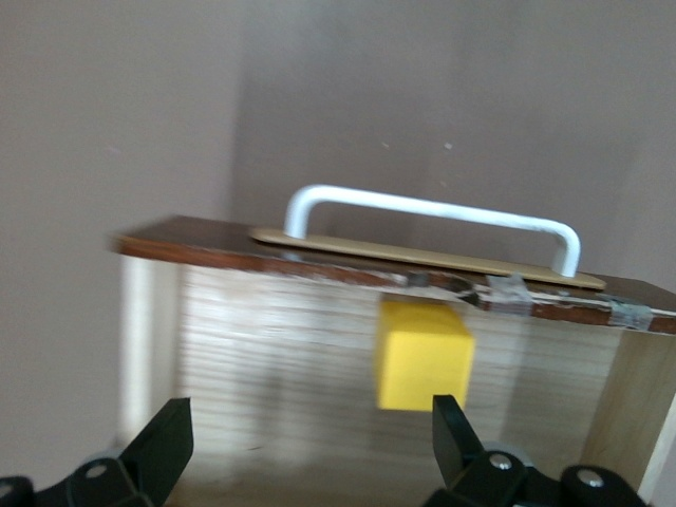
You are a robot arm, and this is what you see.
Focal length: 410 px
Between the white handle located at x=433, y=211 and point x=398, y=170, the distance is 14.9 centimetres.
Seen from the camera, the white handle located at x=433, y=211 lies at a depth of 22.3 centimetres.
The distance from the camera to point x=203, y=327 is 27.2 centimetres.
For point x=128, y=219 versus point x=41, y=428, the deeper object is point x=41, y=428.
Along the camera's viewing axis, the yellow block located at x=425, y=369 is 22.5 centimetres out.
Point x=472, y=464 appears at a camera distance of 10.7 centimetres.
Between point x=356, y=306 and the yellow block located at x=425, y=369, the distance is 6.4 centimetres.
